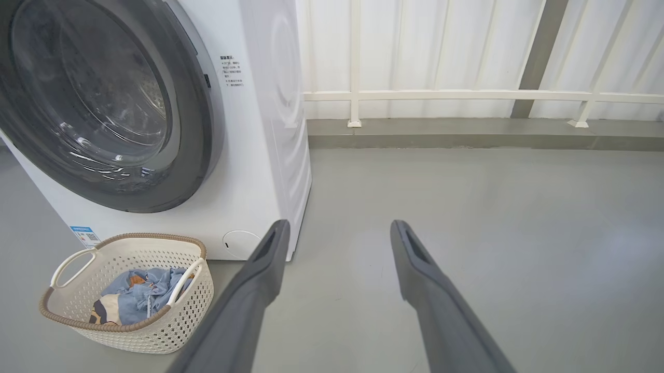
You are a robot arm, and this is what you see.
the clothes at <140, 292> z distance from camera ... 49.1 cm
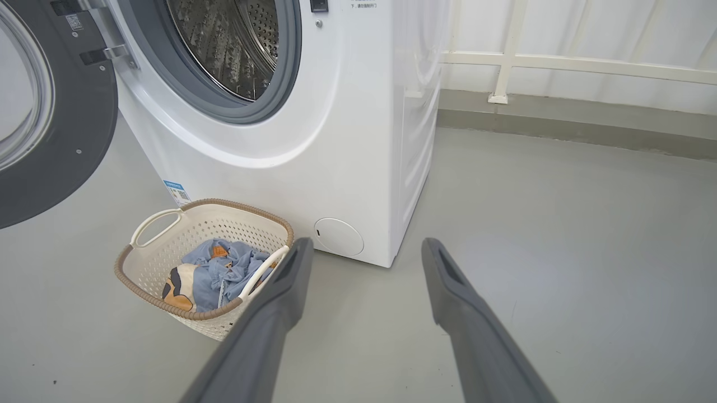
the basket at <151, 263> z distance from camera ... 51.5 cm
